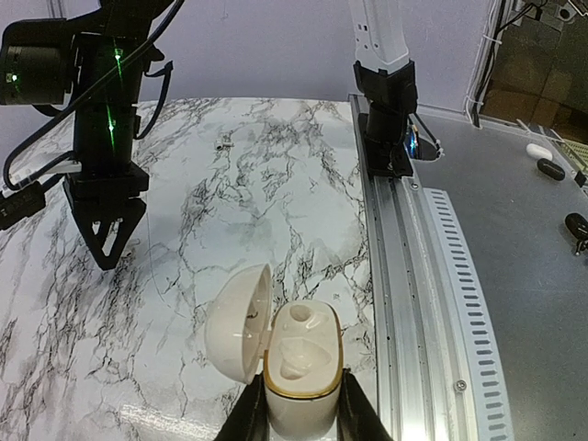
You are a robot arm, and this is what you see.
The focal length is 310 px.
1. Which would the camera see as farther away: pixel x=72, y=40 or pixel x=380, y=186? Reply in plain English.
Pixel x=380, y=186 is more distant.
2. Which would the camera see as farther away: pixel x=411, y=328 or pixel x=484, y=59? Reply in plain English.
Pixel x=484, y=59 is more distant.
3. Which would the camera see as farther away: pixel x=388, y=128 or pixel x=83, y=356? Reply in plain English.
Pixel x=388, y=128 is more distant.
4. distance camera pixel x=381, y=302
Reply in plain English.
Estimated at 28 cm.
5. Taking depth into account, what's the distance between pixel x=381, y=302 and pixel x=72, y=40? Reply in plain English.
Around 35 cm.
